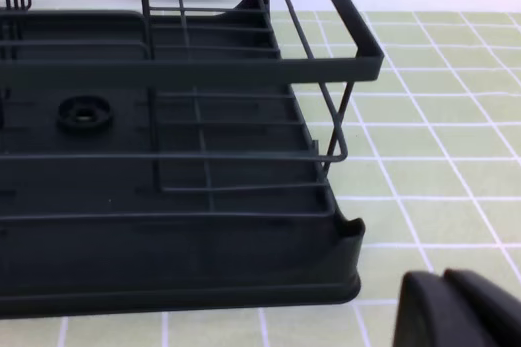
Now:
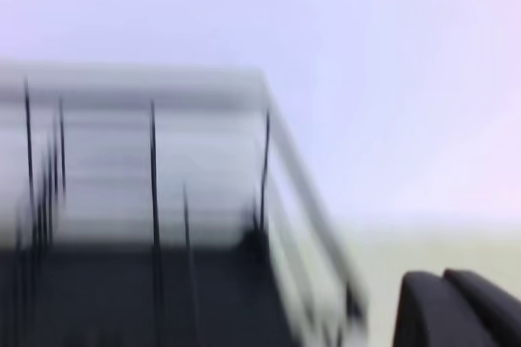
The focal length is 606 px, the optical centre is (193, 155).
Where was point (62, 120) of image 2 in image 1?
out of view
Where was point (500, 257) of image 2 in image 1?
[518, 40]
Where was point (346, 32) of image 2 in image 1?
out of view
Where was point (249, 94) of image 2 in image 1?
out of view
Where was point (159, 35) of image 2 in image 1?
out of view
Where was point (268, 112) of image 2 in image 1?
out of view
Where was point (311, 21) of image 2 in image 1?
out of view
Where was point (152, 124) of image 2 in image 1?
out of view
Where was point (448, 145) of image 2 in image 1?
out of view
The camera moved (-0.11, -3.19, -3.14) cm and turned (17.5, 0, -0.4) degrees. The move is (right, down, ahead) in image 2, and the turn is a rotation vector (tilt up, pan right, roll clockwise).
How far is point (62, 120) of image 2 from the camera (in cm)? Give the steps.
Same point in image 1: out of view, so can't triangulate
Estimated depth ~ 60.6 cm
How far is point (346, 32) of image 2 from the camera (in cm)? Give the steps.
Same point in image 1: out of view, so can't triangulate
Estimated depth ~ 57.7 cm
